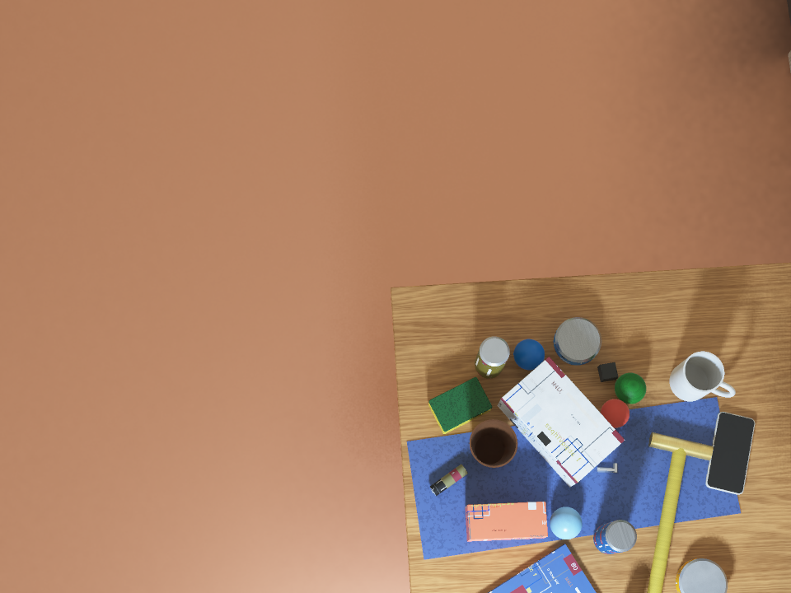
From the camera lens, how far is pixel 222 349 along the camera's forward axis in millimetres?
3095

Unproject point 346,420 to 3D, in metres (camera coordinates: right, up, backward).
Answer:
(-0.124, -0.313, -3.052)

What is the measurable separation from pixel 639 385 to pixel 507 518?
341mm

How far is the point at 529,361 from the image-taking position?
217.9 centimetres

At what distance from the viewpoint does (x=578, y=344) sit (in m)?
2.203

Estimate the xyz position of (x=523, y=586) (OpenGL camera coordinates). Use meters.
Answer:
(0.225, -0.510, -2.124)

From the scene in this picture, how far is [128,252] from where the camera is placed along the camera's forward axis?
315.6 centimetres

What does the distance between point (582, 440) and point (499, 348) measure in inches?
8.42

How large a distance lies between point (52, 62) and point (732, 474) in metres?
2.125

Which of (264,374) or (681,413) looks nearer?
(681,413)

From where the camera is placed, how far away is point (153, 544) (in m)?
2.979

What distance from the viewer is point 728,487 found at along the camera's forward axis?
216.7 centimetres

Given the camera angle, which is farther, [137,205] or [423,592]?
[137,205]

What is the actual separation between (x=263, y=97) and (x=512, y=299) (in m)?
1.275

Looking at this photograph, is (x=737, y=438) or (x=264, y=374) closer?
(x=737, y=438)

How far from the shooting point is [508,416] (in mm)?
2186

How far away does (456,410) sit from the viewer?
7.115 ft

